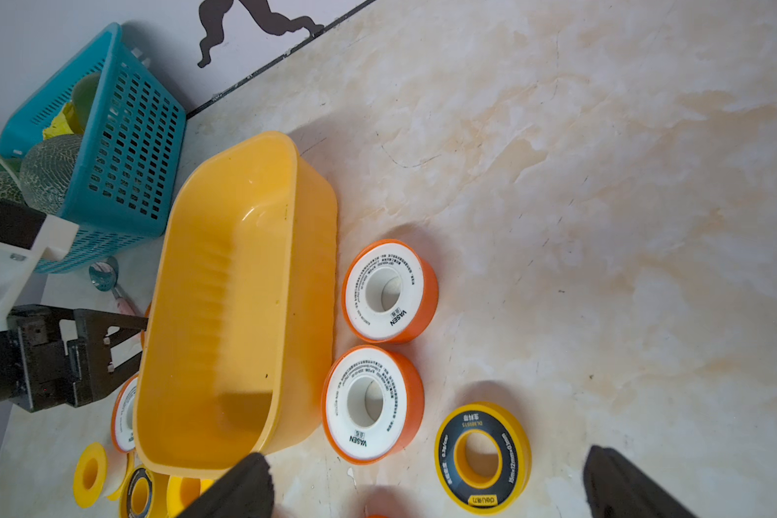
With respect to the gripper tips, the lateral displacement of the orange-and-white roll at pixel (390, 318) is 1.2 inches to the left.
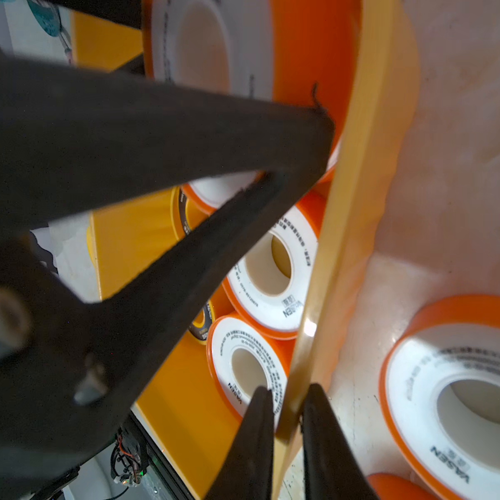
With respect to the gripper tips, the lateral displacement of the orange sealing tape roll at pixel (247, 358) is 1.0 inches to the left.
